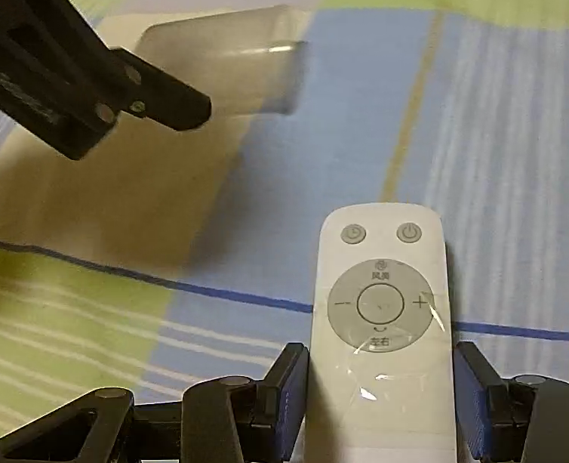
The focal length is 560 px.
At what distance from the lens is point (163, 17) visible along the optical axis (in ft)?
1.050

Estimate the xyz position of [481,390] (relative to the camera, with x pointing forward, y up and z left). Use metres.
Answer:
(0.102, -0.031, -0.038)

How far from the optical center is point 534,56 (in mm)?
244

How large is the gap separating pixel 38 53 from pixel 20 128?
0.525ft

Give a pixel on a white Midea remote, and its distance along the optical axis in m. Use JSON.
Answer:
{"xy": [383, 348], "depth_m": 0.143}

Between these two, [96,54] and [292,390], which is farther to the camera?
[96,54]

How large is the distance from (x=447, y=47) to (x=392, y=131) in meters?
0.063

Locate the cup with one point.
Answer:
(240,61)

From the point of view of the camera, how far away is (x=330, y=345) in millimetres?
147

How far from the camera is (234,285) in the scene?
20.3cm

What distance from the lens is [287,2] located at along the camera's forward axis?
0.303 m

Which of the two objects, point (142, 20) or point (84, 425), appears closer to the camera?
point (84, 425)

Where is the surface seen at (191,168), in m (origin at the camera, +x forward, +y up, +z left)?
(0.241, 0.027, 0.041)

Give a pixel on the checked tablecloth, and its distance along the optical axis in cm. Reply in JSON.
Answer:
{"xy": [496, 121], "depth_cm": 22.4}

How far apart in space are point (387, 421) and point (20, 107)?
13.2 centimetres

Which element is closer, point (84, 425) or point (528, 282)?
point (84, 425)

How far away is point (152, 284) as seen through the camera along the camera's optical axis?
210mm

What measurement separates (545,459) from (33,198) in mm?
247

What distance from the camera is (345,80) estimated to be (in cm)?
25.5

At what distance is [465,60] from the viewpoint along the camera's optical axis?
250 millimetres
